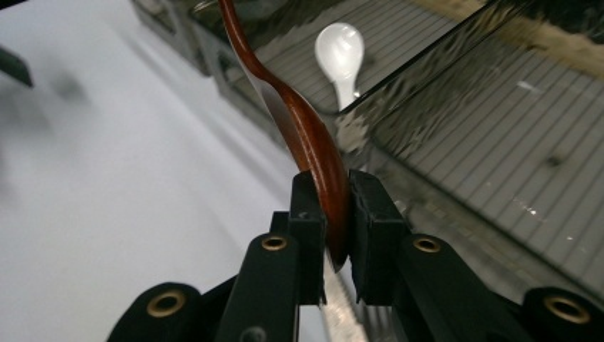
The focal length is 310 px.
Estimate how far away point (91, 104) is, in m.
0.29
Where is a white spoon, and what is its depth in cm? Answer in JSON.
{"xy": [338, 44], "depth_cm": 28.1}
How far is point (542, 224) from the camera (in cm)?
19.7
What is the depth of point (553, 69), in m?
0.28
